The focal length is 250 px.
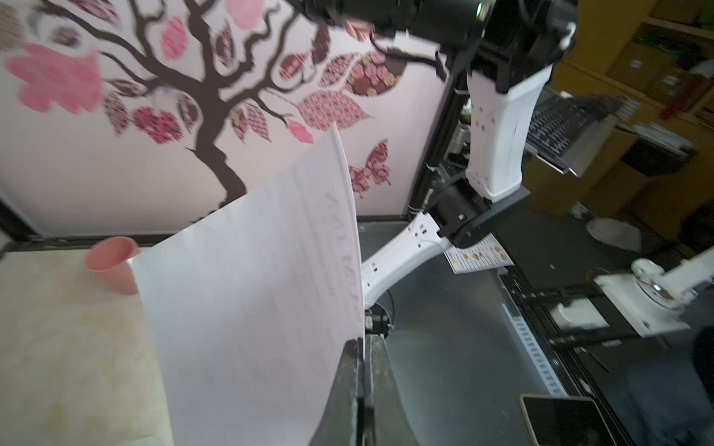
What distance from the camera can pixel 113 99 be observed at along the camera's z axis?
1.546 ft

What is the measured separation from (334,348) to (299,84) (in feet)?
1.677

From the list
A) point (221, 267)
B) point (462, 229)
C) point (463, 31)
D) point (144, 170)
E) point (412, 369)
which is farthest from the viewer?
point (144, 170)

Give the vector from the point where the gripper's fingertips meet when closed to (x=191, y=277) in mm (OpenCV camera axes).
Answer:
(-109, -12, 66)

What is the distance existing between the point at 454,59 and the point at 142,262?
0.274 m

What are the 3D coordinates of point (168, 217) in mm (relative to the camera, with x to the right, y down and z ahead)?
(-521, 9, 678)

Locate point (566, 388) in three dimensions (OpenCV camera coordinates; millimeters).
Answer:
(462, 364, 555)

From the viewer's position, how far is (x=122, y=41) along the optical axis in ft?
1.373

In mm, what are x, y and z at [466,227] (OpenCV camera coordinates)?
(159, 18, 370)

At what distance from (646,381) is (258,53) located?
3.474 ft

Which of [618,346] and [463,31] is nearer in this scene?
[463,31]

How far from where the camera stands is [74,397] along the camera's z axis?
1.376 ft

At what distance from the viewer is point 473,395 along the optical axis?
0.515 m

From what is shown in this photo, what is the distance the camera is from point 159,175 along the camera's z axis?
0.590m

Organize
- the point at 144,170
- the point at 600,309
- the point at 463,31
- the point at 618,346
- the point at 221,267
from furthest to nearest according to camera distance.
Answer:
1. the point at 600,309
2. the point at 618,346
3. the point at 144,170
4. the point at 463,31
5. the point at 221,267

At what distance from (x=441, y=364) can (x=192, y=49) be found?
0.758 meters

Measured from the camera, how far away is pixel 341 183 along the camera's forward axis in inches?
4.33

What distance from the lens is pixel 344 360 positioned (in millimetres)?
79

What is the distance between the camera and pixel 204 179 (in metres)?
0.618

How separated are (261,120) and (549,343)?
848mm

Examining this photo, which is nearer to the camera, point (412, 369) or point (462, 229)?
point (462, 229)

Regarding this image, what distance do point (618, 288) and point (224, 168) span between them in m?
1.156

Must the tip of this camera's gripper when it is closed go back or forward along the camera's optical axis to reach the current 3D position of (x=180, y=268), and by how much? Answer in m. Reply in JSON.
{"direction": "forward", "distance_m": 0.067}

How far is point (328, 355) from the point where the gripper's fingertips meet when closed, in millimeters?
34

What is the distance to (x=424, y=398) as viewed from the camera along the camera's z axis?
0.496 m

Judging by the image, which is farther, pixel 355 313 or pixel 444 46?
pixel 444 46

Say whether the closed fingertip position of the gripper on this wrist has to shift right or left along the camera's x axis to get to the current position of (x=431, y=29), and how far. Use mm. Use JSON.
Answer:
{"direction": "right", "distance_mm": 54}
